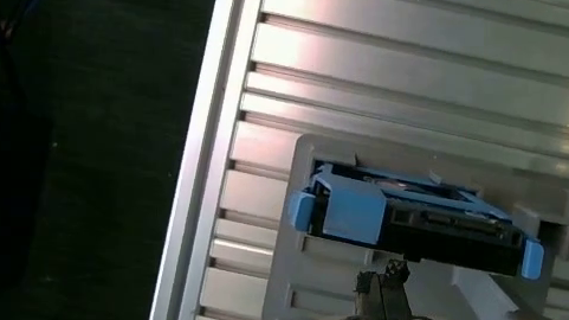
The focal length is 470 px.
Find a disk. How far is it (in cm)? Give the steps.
Location: (417, 218)
Edge pixels: (296, 193), (541, 247)
Size in the image = √((541 − 296)² + (247 − 193)²) = 251 px
True size ≈ 11.3 cm
Distance from the camera = focal length × true size / size in the image = 470 × 11.3 / 251 = 21.2 cm
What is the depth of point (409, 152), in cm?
37.1
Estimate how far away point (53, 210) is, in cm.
118.2
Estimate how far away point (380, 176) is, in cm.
33.9
